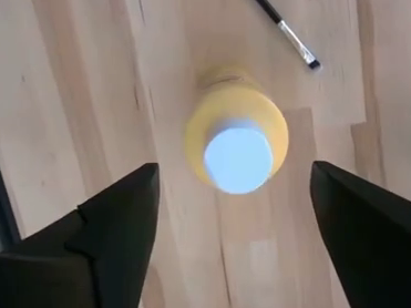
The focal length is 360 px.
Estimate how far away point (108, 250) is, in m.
0.06
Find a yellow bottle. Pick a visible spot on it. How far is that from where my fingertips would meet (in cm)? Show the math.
Where the fingertips would meet: at (245, 180), depth ≈ 10.9 cm
Yellow bottle: at (237, 148), depth ≈ 13.5 cm
Forward = object depth − fingertip depth = 13.5 − 10.9 = 2.6 cm
Right of the fingertips ≈ -0.1 cm
Down from the fingertips ≈ -0.7 cm
Distance = √(forward² + right² + down²) = √(2.6² + (-0.1)² + (-0.7)²) = 2.7 cm
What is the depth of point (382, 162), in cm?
30.2
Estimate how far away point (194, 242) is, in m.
0.32
